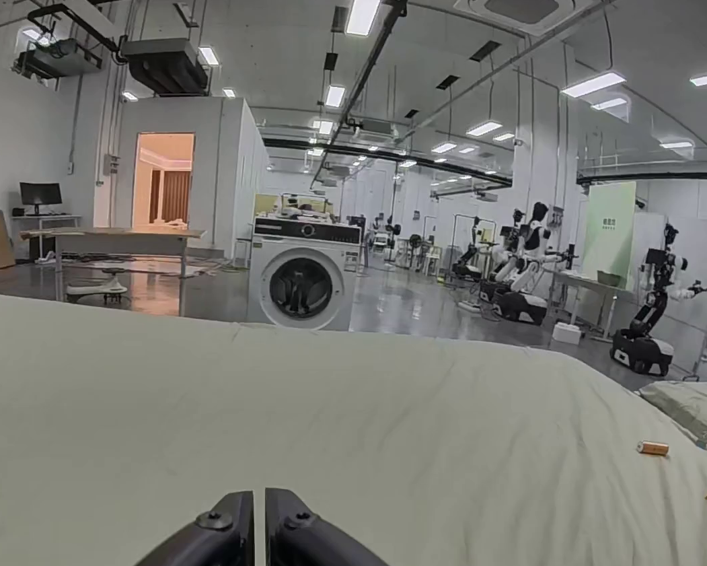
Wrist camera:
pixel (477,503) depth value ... 0.37 m
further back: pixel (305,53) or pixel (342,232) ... pixel (305,53)
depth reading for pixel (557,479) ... 0.43 m
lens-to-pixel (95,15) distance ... 3.28 m
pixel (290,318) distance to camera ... 2.16 m
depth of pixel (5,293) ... 2.75 m
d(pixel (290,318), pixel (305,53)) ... 8.45 m
